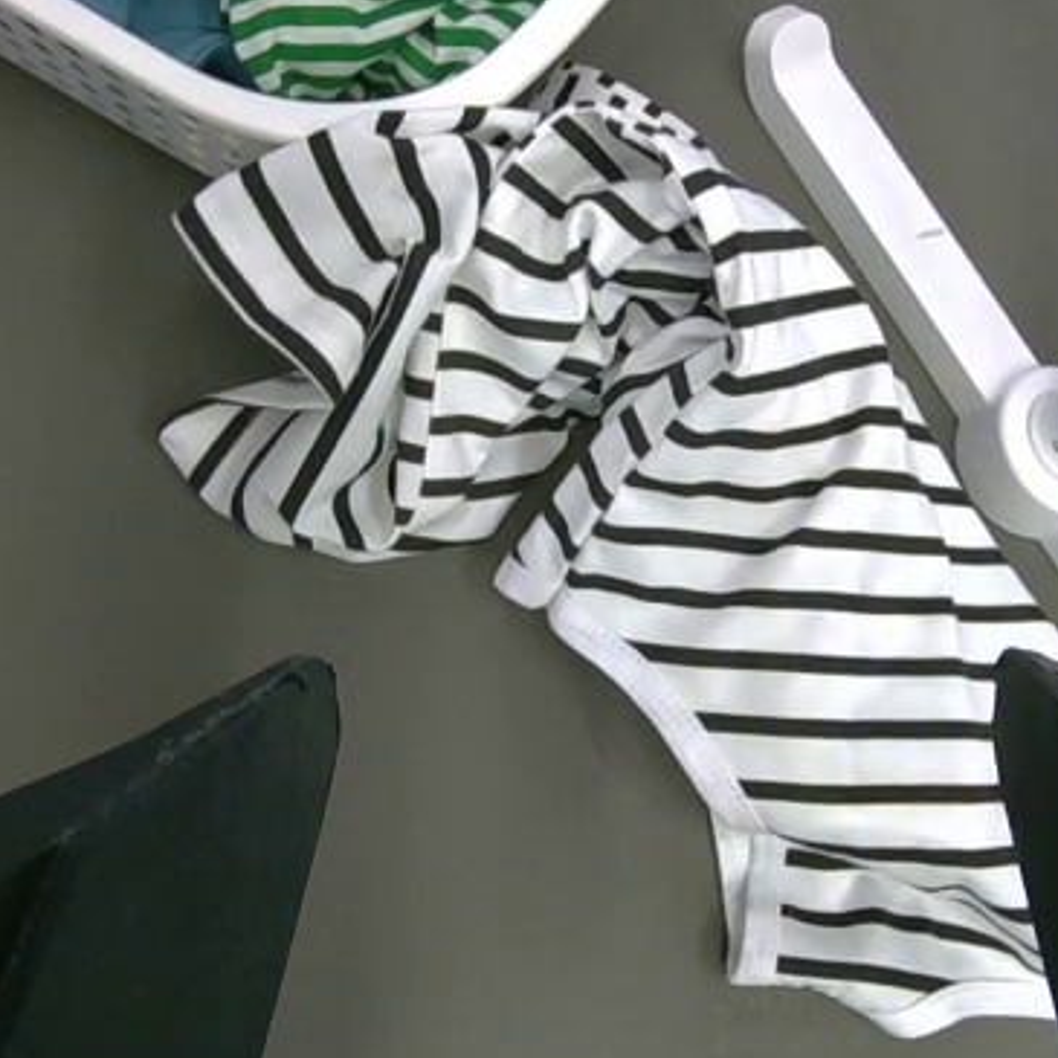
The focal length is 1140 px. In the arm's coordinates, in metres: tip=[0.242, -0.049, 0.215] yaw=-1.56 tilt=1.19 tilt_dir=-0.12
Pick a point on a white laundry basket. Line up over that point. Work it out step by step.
White laundry basket: at (215, 126)
Where the gripper would land: (462, 792)
Offset right in the picture ≈ -0.080 m
Offset up in the picture ≈ 0.151 m
Picture right, in the arm's axes = (cos(yaw), sin(yaw)) = (cos(-1.56), sin(-1.56)) = (0.011, -1.000)
Picture up, in the arm's axes = (-sin(yaw), cos(yaw)) = (1.000, 0.011)
Move = offset right · picture right + offset up · picture up = -0.080 · (0.011, -1.000) + 0.151 · (1.000, 0.011) = (0.150, 0.082) m
Target = tip + move = (0.242, -0.049) + (0.150, 0.082) = (0.392, 0.033) m
Distance to move = √(0.150² + 0.082²) = 0.171 m
Lined up before moving (within 0.02 m)? 0.171 ≥ 0.02, so no
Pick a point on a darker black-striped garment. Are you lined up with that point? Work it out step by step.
Darker black-striped garment: at (763, 549)
Where the gripper would land: (462, 792)
Offset right in the picture ≈ 0.077 m
Offset up in the picture ≈ 0.067 m
Picture right, in the arm's axes = (cos(yaw), sin(yaw)) = (cos(-1.56), sin(-1.56)) = (0.011, -1.000)
Picture up, in the arm's axes = (-sin(yaw), cos(yaw)) = (1.000, 0.011)
Move = offset right · picture right + offset up · picture up = 0.077 · (0.011, -1.000) + 0.067 · (1.000, 0.011) = (0.068, -0.076) m
Target = tip + move = (0.242, -0.049) + (0.068, -0.076) = (0.310, -0.125) m
Distance to move = √(0.068² + (-0.076)²) = 0.102 m
Lined up (within 0.02 m)? 0.102 ≥ 0.02, so no
